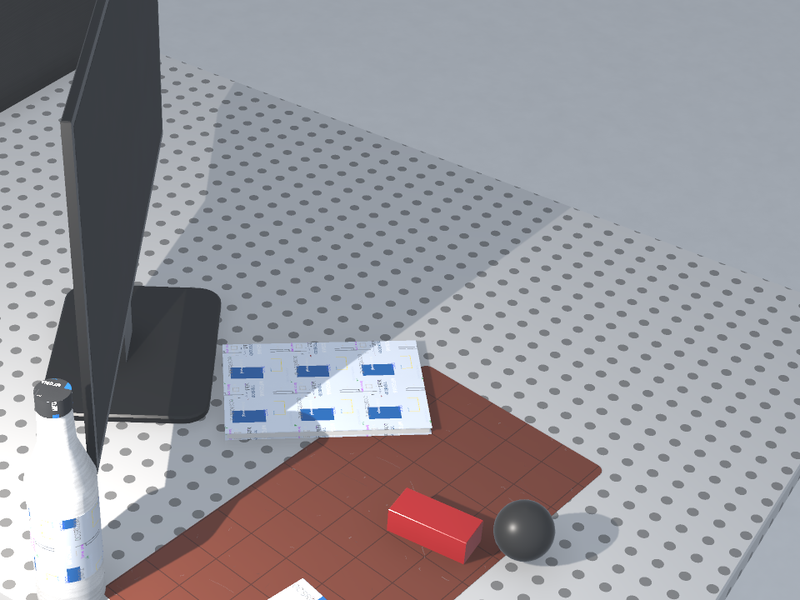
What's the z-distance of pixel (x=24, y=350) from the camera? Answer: Around 1.66 m.
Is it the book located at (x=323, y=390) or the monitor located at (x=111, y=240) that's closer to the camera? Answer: The monitor is nearer the lens.
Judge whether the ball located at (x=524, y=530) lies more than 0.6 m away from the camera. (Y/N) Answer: Y.
